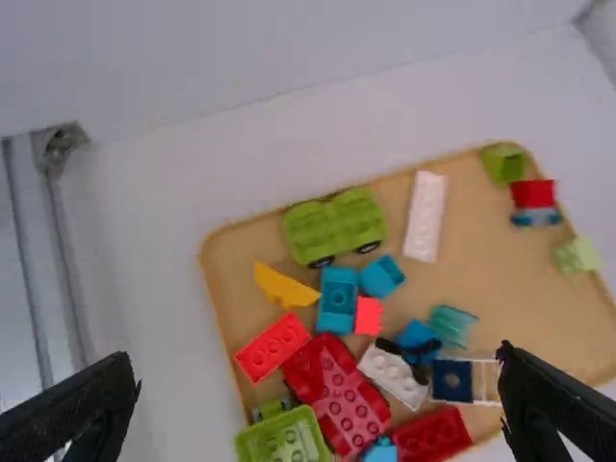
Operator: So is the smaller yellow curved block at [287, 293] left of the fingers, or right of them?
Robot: Left.
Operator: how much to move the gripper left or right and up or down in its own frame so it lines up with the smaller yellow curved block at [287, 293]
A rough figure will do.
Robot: The gripper should go 3 centimeters left and 12 centimeters down.
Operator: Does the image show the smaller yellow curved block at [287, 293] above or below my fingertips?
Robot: In the image, the smaller yellow curved block at [287, 293] is above the fingertips.
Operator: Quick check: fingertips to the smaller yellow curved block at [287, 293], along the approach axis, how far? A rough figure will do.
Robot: About 20 centimeters along the axis.
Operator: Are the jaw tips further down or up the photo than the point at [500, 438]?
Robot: In the photo, the jaw tips appear further up.
